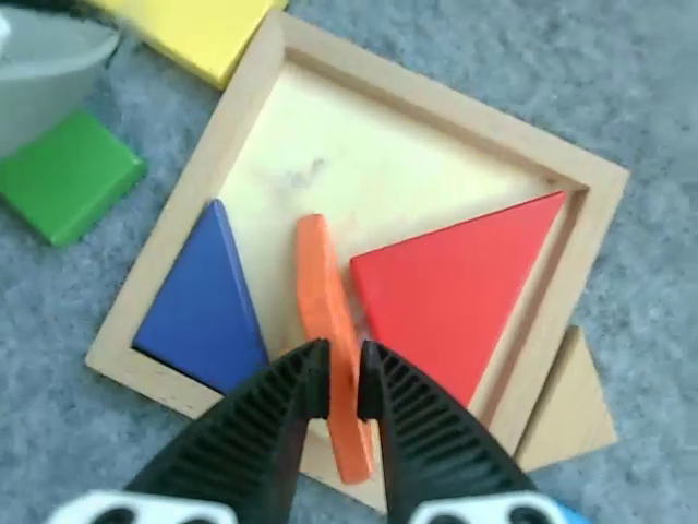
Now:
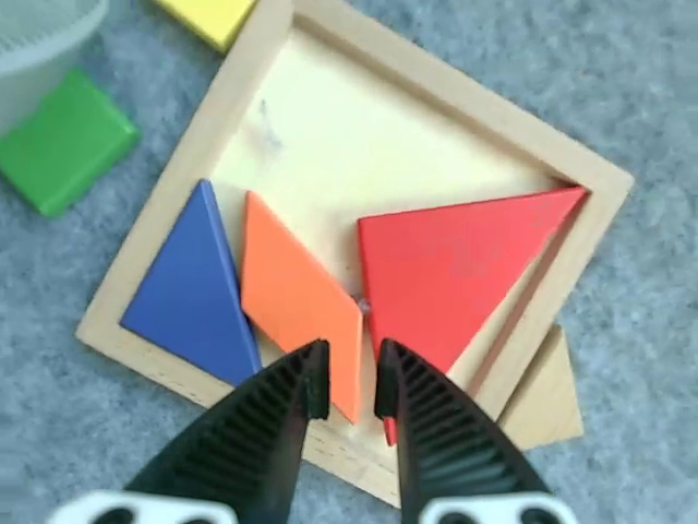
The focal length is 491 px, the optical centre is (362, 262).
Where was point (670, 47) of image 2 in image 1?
[641, 54]
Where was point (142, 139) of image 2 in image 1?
[148, 171]
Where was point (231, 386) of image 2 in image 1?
hidden
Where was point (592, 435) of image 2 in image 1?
[627, 444]
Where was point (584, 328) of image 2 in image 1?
[602, 329]
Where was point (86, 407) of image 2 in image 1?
[91, 442]
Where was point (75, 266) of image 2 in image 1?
[84, 297]
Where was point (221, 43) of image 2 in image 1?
[220, 79]
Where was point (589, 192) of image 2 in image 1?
[585, 189]
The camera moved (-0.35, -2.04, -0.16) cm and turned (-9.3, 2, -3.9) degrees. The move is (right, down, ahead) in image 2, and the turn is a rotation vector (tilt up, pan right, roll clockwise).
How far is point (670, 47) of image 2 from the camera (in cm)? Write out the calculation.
Same point in image 1: (641, 54)
Lens distortion: small
With the camera's turn undone = (641, 54) rotated by (9.3, -2, 3.9) degrees = (658, -21)
Parallax in y = -21 − 47 = -68 px
Pixels from centre = -21 − 262 = -283 px
Depth = (focal length × move down − pixels from centre × move ahead) / parallax = (491 × (-2.04) − (-283) × (-0.16)) / (-68) = (-1001.64 − 45.28) / (-68) = -1046.92 / (-68) = 15.4 cm
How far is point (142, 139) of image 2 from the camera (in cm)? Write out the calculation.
Same point in image 1: (148, 171)
Lens distortion: small
With the camera's turn undone = (148, 171) rotated by (9.3, -2, 3.9) degrees = (126, 67)
Parallax in y = 67 − 139 = -72 px
Pixels from centre = 67 − 262 = -195 px
Depth = (focal length × move down − pixels from centre × move ahead) / parallax = (491 × (-2.04) − (-195) × (-0.16)) / (-72) = (-1001.64 − 31.2) / (-72) = -1032.84 / (-72) = 14.3 cm
